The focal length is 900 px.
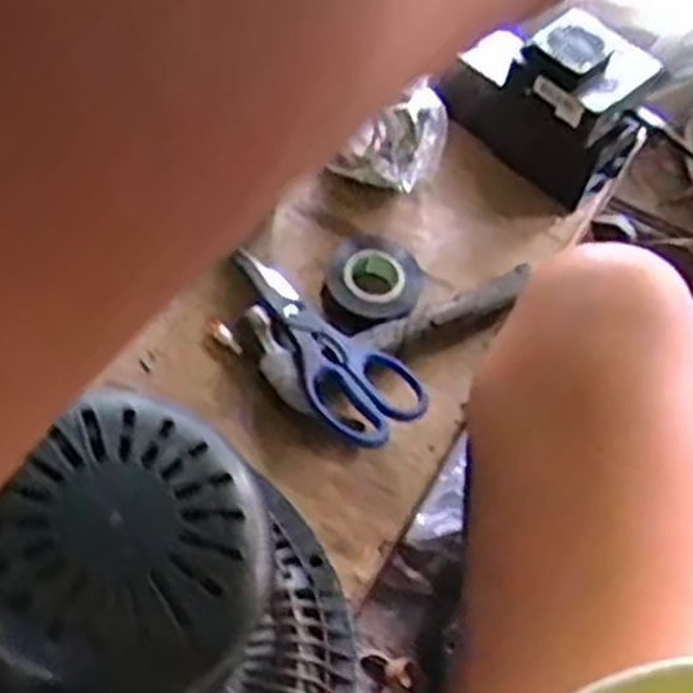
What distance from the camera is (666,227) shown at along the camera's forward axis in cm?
90.7

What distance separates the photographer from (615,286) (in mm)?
554

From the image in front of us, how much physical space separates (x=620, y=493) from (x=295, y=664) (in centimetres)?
26.0

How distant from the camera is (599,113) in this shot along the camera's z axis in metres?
0.638

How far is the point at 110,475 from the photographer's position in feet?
0.823

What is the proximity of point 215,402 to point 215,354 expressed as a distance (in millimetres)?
35

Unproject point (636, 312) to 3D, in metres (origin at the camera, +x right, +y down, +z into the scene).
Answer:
(0.165, -0.017, 0.551)

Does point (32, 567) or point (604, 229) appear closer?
point (32, 567)

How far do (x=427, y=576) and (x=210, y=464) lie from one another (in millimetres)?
645

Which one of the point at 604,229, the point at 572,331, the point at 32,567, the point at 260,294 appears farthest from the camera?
the point at 604,229

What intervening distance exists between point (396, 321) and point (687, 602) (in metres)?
0.256

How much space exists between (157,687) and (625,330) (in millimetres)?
393

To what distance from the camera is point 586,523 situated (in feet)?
1.859

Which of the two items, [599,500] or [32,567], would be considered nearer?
[32,567]

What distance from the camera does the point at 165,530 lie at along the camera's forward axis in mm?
246

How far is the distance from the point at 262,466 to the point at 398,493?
0.089 m

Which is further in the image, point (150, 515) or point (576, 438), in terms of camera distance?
point (576, 438)

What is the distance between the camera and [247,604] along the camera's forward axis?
24.8 centimetres

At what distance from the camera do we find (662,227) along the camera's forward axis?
907 mm

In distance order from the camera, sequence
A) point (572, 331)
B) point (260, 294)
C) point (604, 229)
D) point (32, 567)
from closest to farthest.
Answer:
1. point (32, 567)
2. point (572, 331)
3. point (260, 294)
4. point (604, 229)

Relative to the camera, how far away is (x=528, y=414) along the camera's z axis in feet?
1.840

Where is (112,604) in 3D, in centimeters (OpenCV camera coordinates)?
(-6.4, 7.0, 23.3)

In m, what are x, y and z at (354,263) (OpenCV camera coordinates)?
(0.003, -0.056, 0.648)
